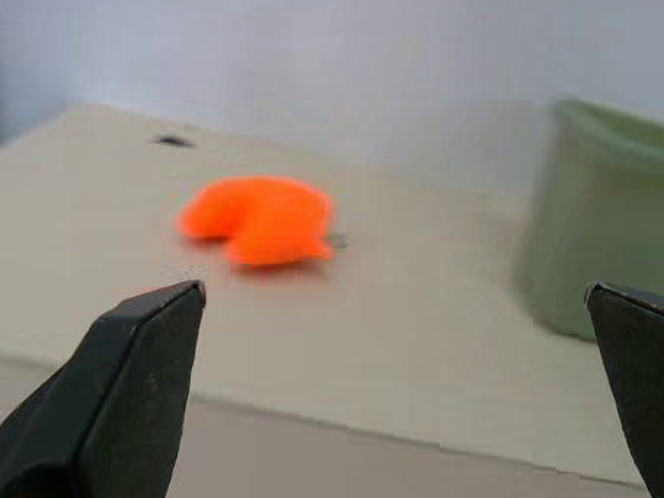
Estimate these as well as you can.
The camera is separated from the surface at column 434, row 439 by 28.7 cm.
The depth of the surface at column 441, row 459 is 27.6 cm.
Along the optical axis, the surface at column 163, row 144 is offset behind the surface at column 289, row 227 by 18.6 cm.
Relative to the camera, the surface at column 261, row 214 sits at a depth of 38.6 cm.
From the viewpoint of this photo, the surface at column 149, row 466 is 7.6 cm away.
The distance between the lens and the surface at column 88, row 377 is 6.8 cm.
